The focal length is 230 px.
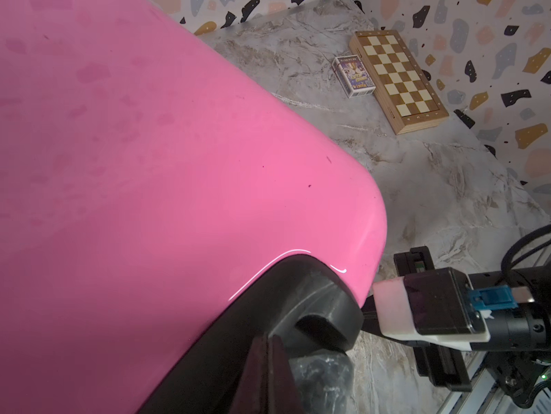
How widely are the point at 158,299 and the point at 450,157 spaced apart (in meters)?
0.597

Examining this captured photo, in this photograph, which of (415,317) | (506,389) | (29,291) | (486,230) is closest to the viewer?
(29,291)

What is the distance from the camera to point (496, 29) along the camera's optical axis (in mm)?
482

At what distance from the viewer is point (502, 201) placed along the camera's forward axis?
0.493 meters

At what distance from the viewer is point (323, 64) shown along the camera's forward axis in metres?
0.512

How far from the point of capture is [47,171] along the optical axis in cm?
10.1

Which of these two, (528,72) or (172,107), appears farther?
(528,72)

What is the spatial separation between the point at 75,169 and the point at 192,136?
0.055 meters

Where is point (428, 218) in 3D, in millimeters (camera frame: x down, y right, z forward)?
(21, 281, 434)

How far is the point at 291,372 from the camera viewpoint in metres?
0.071

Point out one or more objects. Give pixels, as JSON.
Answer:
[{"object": "handle", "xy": [307, 298]}]

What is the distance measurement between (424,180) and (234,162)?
0.462 metres

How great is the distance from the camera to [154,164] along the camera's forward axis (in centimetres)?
11.6

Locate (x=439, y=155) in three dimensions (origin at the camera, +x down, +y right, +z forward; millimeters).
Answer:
(-99, 341, 496)

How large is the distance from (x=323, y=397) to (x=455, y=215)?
19.17 inches

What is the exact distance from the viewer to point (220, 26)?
50.1 cm

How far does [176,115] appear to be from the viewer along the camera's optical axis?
0.130 metres

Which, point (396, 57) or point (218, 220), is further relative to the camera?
point (396, 57)
